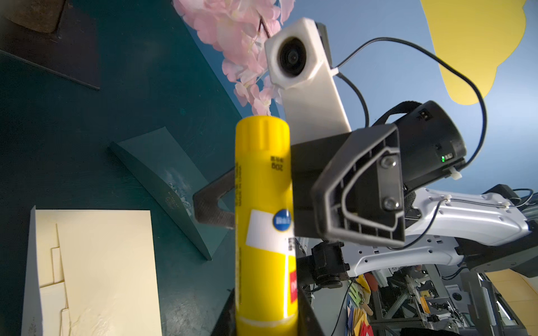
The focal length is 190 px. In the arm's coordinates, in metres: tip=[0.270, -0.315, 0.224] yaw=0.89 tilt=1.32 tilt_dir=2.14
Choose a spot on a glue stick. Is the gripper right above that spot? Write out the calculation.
Glue stick: pixel (262, 163)
Spot straight below the gripper: (113, 319)
Error right in the image ~ -0.040 m (measured parallel to the ground, though from here the point appears right of the landing spot)
Error up in the image ~ 0.031 m
Image right, in the arm's axes = (cos(yaw), sin(yaw)) = (cos(0.89), sin(0.89)) = (0.629, 0.777)
Image up, in the arm's axes = (-sin(yaw), cos(yaw)) = (-0.777, 0.629)
Move = error right * image right + error up * image up = -0.040 * (0.629, 0.777) + 0.031 * (-0.777, 0.629) = (-0.049, -0.012) m
New position = tip + move = (0.270, -0.315) + (-0.049, -0.012) = (0.221, -0.327) m
Length of the move = sqrt((-0.049)**2 + (-0.012)**2) = 0.050 m
Lined up (within 0.02 m)? 0.050 >= 0.02, so no
